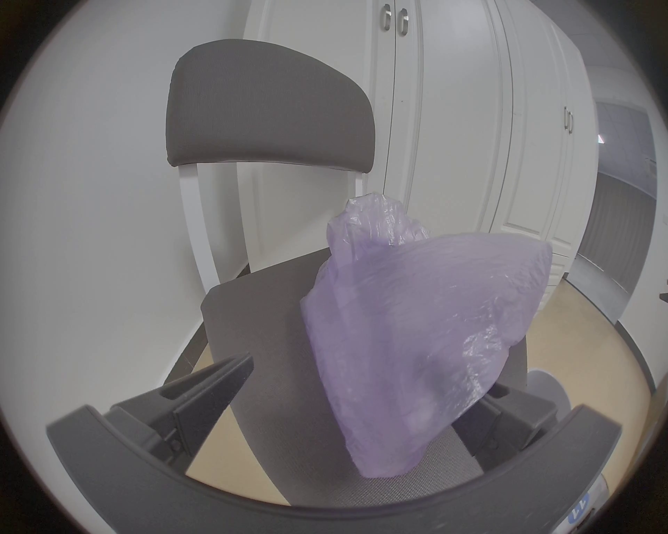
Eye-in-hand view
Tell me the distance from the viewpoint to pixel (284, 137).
Roughly 8.5 inches from the viewpoint.
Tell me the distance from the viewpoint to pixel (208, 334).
Roughly 6.4 inches from the viewpoint.
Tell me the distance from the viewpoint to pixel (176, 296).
Roughly 17.9 inches from the viewpoint.
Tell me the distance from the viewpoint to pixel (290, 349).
Roughly 6.2 inches from the viewpoint.
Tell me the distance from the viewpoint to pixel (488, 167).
Roughly 15.3 inches from the viewpoint.
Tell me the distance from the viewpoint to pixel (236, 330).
Roughly 6.8 inches from the viewpoint.
